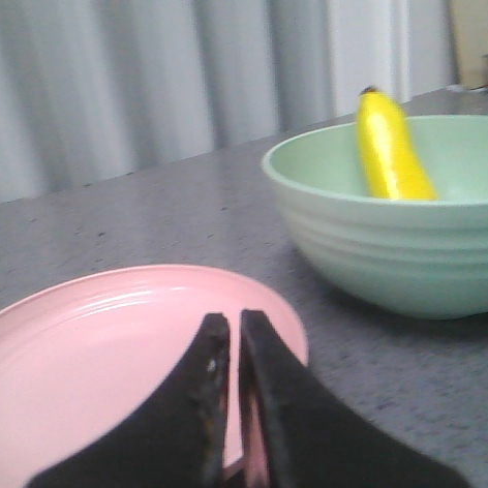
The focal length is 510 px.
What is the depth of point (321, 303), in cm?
34.3
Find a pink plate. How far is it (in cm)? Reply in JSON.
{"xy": [56, 362], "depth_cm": 30.1}
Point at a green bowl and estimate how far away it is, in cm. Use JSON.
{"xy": [417, 238], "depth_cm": 23.8}
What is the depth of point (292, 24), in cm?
79.6
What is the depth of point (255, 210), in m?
0.523
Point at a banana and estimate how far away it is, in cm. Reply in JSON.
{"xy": [388, 150], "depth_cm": 37.1}
